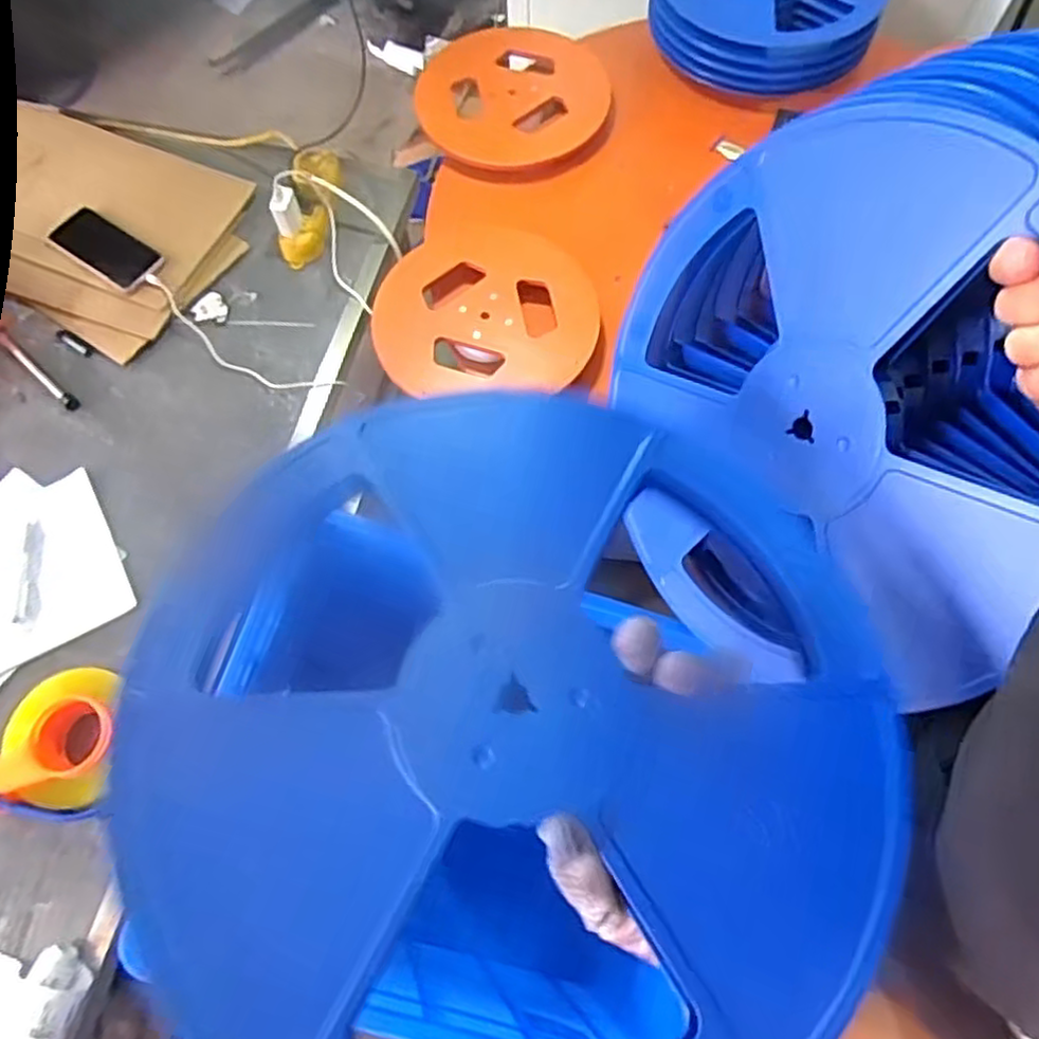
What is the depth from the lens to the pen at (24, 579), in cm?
84.7
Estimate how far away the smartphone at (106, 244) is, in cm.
99.8
